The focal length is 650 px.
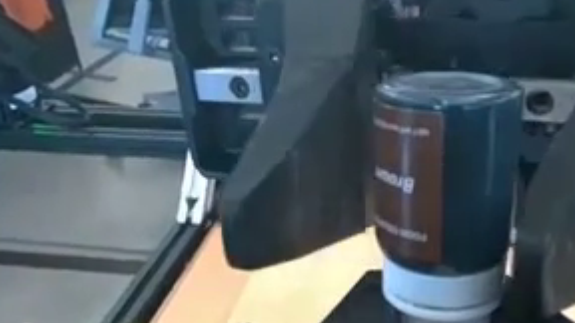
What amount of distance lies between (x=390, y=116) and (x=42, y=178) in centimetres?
269.2

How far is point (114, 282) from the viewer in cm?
192.0

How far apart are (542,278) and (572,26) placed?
92 millimetres

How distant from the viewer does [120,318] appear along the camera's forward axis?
42.3 centimetres

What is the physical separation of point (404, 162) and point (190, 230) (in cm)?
44.4

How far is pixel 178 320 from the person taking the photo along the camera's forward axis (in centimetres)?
41.9

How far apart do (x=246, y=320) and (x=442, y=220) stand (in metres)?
0.346

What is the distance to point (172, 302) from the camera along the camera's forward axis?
1.437 ft

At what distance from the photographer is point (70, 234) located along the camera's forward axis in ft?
7.258

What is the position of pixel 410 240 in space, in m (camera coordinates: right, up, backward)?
(0.016, -0.010, -0.084)

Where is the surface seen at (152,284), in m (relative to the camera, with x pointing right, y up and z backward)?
(-0.091, -0.085, -0.453)

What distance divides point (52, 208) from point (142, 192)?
305mm

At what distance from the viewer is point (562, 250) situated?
8.7cm

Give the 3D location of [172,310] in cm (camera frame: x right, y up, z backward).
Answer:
(-7.3, -9.8, -42.9)

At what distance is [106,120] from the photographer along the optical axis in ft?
2.194

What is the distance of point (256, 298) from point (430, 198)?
0.363m

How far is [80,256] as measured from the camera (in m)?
2.060

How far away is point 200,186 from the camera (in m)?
0.535
